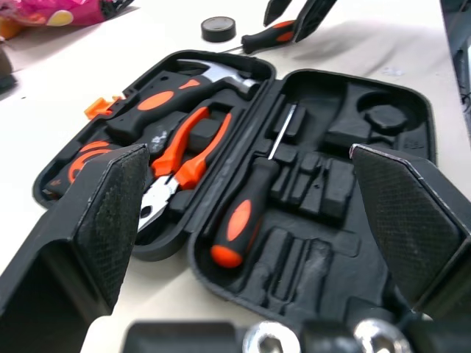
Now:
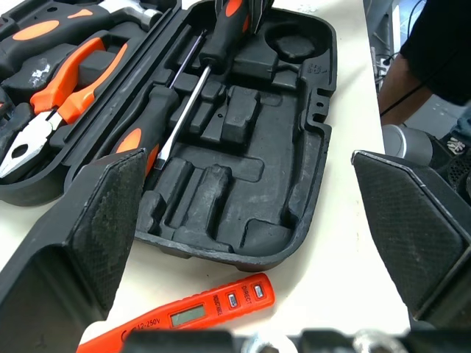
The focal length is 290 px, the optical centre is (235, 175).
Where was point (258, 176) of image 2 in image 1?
[356, 251]
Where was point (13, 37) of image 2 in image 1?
[138, 108]
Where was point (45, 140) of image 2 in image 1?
[166, 203]
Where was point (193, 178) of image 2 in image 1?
[294, 249]
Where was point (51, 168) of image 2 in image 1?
[176, 233]
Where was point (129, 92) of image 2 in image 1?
[237, 162]
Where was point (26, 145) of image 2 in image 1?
[150, 207]
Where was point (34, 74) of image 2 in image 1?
[153, 140]
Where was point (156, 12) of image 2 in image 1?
[254, 82]
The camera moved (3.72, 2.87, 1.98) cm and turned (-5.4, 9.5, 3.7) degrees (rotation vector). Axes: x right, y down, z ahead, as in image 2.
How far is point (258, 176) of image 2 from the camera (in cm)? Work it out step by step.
Match in image 1: (356, 251)
Lens distortion: small
With the camera's turn undone = (356, 251) rotated by (5.4, -9.5, -3.7) degrees = (305, 213)
Shift in x = 305 - 258 = 47 px
Pixels from centre = 305 - 235 = 70 px
Depth = (focal length * move right - pixels from centre * move ahead) / shift = (290 * 3.72 - 70 * 1.98) / 47 = (1078.8 - 138.6) / 47 = 940.2 / 47 = 20.0 cm
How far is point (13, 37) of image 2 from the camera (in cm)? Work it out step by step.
Match in image 1: (138, 108)
Lens distortion: small
With the camera's turn undone = (138, 108) rotated by (5.4, -9.5, -3.7) degrees = (72, 81)
Shift in x = 72 - 13 = 59 px
Pixels from centre = 72 - 235 = -163 px
Depth = (focal length * move right - pixels from centre * move ahead) / shift = (290 * 3.72 - (-163) * 1.98) / 59 = (1078.8 - (-322.74)) / 59 = 1401.54 / 59 = 23.8 cm
